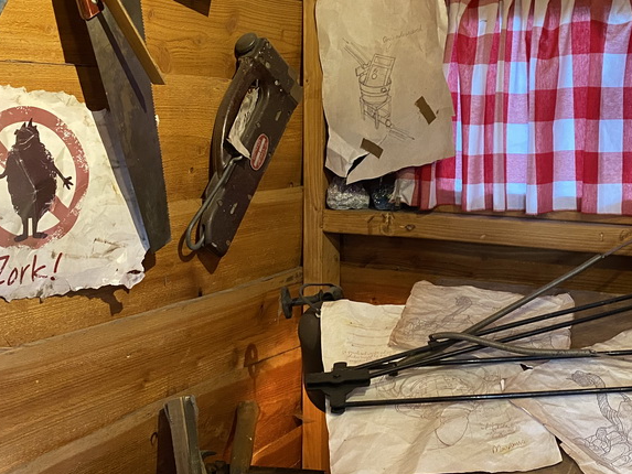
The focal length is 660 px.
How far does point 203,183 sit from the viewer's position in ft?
5.23

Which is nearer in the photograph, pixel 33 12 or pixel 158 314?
pixel 33 12

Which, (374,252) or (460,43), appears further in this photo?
(374,252)

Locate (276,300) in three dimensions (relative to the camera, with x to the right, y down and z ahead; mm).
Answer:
(-109, 175, 1899)

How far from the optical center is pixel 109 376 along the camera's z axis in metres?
1.43

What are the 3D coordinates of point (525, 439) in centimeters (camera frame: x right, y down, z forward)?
(34, 32, 107)

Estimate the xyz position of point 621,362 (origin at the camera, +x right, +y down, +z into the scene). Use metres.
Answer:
(0.58, 0.23, 1.24)

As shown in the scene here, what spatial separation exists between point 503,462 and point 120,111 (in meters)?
0.91

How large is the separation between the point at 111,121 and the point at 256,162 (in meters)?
0.46

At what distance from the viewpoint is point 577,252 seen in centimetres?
177

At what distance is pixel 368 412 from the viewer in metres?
1.17

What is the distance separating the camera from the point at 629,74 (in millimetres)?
1542

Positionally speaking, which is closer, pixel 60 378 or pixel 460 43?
pixel 60 378

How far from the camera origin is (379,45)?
70.8 inches

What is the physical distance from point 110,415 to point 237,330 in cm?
41

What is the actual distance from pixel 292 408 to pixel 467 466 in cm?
110

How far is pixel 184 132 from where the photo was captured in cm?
152

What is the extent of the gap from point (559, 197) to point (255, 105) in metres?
0.82

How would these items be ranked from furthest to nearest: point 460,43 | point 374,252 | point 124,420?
1. point 374,252
2. point 460,43
3. point 124,420

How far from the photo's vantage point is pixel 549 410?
111cm

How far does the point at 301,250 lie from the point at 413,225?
354mm

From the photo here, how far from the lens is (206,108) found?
1.57 m

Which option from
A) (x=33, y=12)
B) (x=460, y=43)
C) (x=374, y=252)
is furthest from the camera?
(x=374, y=252)
